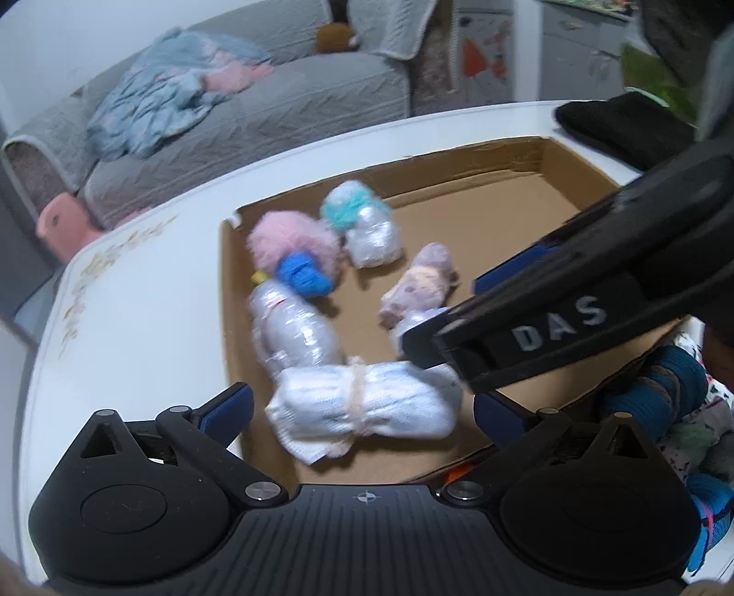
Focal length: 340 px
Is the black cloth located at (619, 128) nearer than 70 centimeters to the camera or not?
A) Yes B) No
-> A
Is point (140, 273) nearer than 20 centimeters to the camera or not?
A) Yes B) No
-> B
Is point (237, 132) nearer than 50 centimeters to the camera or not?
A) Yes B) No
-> B
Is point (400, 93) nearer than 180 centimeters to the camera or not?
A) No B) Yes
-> B
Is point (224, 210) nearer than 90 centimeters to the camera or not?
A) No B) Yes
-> B
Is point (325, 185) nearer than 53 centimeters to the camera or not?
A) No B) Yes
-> B
